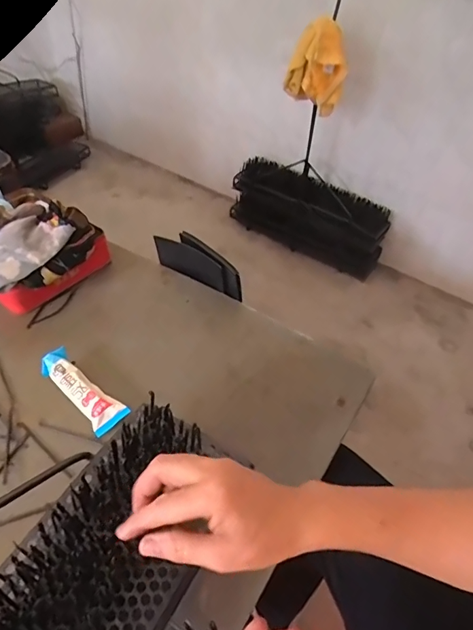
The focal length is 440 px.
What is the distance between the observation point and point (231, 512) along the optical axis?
0.298m

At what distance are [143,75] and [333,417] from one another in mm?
1935

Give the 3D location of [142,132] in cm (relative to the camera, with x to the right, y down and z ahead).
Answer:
(-49.1, -95.2, 227.5)

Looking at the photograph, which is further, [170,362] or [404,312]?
[404,312]

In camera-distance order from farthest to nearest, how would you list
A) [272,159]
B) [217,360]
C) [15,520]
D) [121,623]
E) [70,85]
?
[70,85]
[272,159]
[217,360]
[15,520]
[121,623]

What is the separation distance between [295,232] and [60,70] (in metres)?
1.554

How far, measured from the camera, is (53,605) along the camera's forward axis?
35.5cm

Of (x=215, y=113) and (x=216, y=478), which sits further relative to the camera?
(x=215, y=113)

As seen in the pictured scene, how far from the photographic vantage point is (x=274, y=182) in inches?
64.51

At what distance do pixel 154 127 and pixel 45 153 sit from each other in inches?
21.14

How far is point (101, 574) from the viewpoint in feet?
1.225

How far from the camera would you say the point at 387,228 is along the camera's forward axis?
1.650 meters

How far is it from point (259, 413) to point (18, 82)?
219.8 centimetres

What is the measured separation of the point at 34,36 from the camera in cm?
210.8

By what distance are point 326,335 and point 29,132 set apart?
162.0 cm

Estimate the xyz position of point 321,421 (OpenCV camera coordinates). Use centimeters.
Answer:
(11.5, 14.5, 59.1)

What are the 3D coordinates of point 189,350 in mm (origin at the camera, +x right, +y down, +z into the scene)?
(-67, 52, 632)

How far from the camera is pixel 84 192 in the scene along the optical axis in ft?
6.726

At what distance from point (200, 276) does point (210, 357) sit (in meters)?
0.180

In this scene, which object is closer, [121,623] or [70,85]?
[121,623]

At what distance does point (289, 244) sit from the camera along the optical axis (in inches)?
69.21

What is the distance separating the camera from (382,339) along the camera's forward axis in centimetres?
145.9

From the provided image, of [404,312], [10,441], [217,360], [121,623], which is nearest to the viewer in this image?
[121,623]
